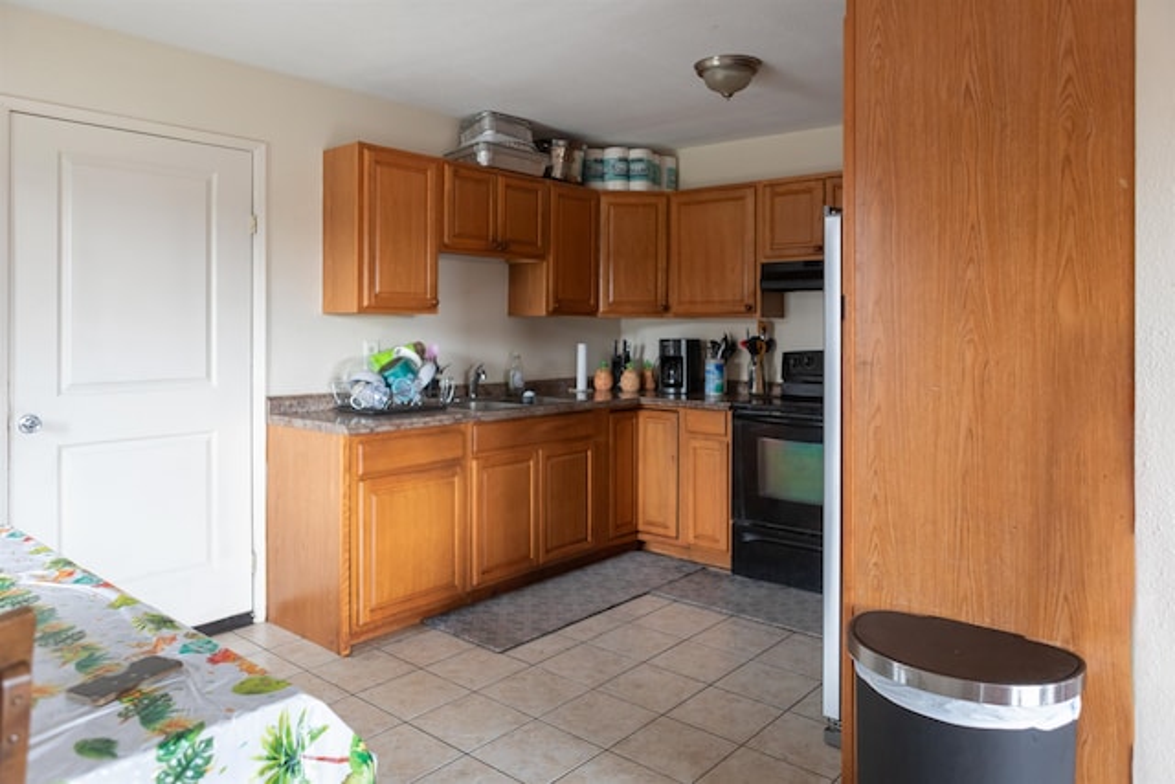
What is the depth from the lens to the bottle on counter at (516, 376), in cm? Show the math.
Edges: (513, 353), (516, 393)
Real span across the view ~ 22.6 cm
Span in pixels = sqrt((516 - 513)**2 + (393 - 353)**2) = 40 px
Focal length ~ 810 px
Depth = focal length * real span / span in pixels = 810 * 22.6 / 40 = 457.6 cm
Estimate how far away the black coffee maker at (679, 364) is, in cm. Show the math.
Edges: (682, 338), (682, 397)
Real span across the view ~ 35.4 cm
Span in pixels = 397 - 338 = 59 px
Depth = focal length * real span / span in pixels = 810 * 35.4 / 59 = 486.0 cm
